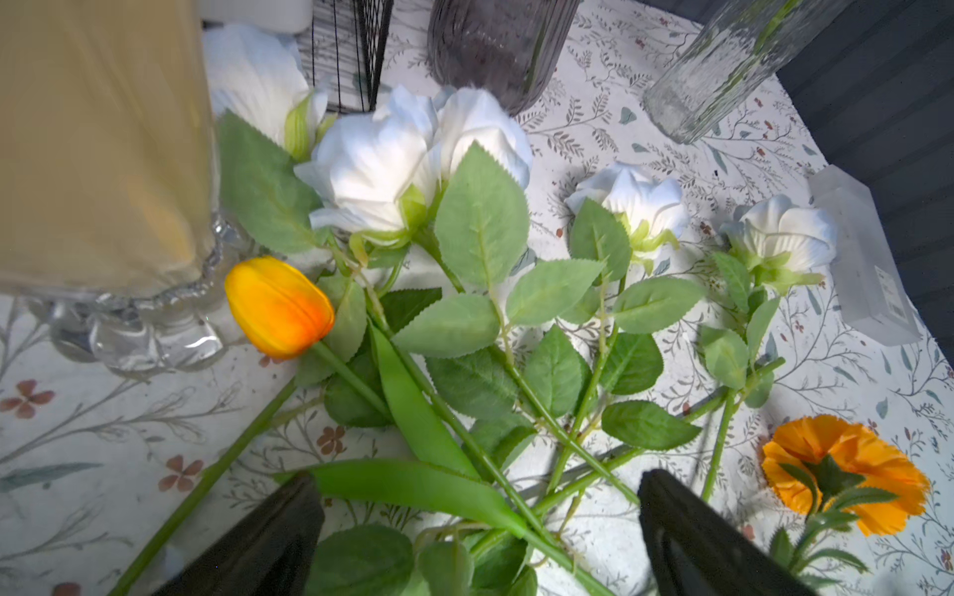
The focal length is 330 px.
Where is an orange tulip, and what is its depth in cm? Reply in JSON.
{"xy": [279, 307], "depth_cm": 13.9}
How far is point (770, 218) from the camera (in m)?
0.28
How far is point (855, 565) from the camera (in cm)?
23.0
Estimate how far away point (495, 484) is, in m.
0.18
